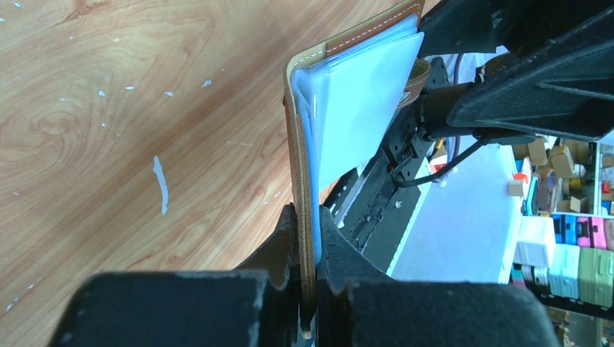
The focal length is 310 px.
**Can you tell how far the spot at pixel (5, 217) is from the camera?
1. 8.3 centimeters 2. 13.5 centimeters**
2

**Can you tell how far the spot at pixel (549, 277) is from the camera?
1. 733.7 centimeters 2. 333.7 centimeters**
2

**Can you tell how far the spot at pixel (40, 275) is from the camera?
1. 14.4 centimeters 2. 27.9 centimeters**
1

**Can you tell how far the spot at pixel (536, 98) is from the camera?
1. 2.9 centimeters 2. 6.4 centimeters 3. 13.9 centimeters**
3

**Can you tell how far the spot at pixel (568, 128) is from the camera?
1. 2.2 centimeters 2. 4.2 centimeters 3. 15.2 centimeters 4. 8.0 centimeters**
3

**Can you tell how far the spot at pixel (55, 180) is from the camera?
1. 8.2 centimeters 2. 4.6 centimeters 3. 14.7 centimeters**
3

